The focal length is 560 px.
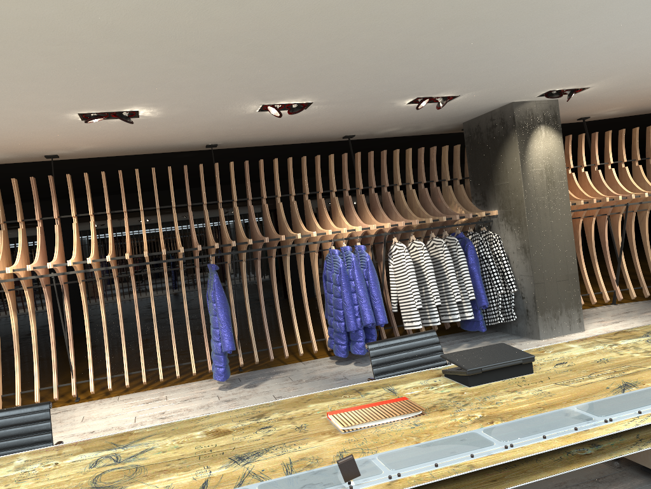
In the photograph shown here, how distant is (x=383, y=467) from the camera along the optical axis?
6.01 ft

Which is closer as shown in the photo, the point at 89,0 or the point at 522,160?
the point at 89,0

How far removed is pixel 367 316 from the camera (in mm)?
6143

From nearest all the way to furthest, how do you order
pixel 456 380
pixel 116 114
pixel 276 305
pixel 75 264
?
pixel 456 380, pixel 116 114, pixel 75 264, pixel 276 305

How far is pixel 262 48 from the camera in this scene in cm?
369

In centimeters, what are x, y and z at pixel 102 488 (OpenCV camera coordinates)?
(-77, 87, 193)

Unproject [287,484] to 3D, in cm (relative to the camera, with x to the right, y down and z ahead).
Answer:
(-12, 79, 178)

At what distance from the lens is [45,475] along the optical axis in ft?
6.92

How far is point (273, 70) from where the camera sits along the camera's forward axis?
166 inches

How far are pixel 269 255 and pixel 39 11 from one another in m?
4.55

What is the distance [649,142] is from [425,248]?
4.20m

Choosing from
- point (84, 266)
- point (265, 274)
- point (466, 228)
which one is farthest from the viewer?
point (265, 274)

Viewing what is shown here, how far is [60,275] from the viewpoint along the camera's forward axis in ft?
18.7

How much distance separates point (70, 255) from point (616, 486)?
459 inches

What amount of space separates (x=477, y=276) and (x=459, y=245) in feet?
1.40

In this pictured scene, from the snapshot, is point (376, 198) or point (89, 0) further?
point (376, 198)

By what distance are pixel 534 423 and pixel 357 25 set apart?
8.20 ft

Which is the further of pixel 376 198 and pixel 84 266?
pixel 84 266

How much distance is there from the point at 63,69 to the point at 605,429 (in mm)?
3611

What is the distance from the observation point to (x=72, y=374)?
6154 millimetres

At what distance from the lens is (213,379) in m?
5.95

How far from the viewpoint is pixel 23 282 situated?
236 inches

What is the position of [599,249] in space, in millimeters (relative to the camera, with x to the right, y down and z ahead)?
(8551, 470, 17571)
